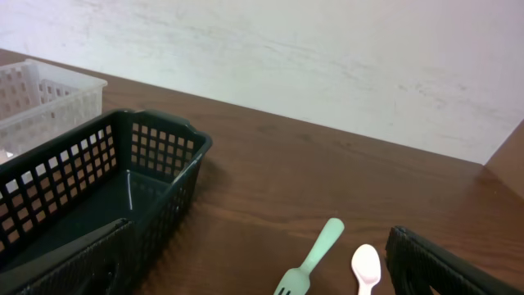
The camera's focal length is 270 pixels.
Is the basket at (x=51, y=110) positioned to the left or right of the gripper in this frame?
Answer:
To bring the tool in line with the basket at (x=51, y=110), nudge it left.
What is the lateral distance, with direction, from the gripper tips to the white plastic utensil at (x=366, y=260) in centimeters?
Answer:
The lateral offset of the white plastic utensil at (x=366, y=260) from the gripper fingertips is 12.4 centimetres to the right.
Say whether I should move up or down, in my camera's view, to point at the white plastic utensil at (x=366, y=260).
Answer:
To point straight at the white plastic utensil at (x=366, y=260), the robot's hand shifts in its camera picture down.
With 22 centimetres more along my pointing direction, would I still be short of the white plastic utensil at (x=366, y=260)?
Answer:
No.
